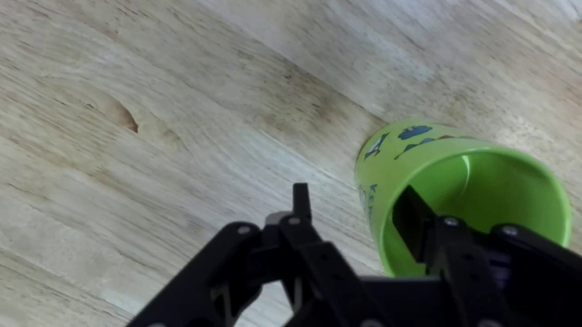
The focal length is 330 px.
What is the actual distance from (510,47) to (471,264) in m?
0.186

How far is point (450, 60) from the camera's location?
0.222 meters

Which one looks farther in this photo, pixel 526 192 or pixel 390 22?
pixel 390 22

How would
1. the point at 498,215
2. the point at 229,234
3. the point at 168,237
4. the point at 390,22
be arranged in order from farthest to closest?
the point at 168,237, the point at 390,22, the point at 498,215, the point at 229,234

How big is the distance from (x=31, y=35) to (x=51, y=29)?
0.016m

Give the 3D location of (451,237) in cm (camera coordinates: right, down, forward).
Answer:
(5.4, 2.5, 11.3)

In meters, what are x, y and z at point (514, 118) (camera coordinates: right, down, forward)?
(0.153, -0.032, 0.230)

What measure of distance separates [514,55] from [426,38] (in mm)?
59

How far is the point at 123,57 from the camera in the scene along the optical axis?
0.232 m

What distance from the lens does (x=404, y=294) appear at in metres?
0.091

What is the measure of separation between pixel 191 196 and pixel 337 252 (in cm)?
18.6

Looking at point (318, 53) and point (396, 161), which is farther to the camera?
point (318, 53)

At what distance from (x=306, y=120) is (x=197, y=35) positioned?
0.307 feet

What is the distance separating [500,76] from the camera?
0.223 metres

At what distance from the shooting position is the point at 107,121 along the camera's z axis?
246 millimetres

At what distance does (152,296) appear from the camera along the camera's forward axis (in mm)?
291

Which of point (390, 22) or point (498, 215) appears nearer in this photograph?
point (498, 215)

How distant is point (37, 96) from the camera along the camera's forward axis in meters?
0.243

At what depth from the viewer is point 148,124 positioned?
0.245 meters

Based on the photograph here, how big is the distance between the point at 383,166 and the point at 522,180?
2.70 inches

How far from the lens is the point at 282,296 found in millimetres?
284

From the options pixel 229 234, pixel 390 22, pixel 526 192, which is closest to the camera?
pixel 229 234

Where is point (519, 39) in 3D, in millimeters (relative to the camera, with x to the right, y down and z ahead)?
(147, -81, 216)
